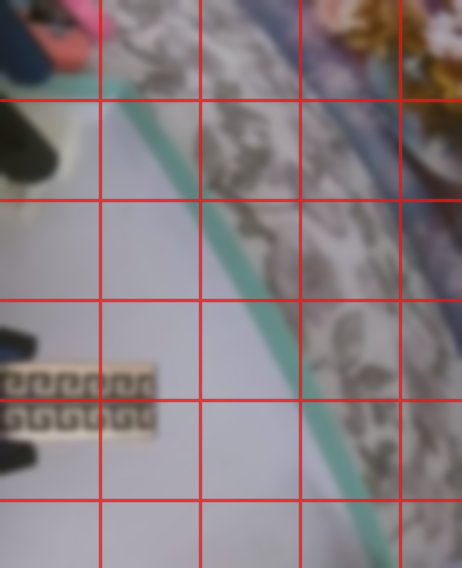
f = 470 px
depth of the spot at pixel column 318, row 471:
0.202 m
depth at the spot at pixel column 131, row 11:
0.362 m
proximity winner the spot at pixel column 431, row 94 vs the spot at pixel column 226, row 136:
the spot at pixel column 226, row 136
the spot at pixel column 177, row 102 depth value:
0.310 m
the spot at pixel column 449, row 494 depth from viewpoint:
0.284 m
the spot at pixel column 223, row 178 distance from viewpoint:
0.286 m
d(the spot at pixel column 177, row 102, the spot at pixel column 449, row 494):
0.326 m
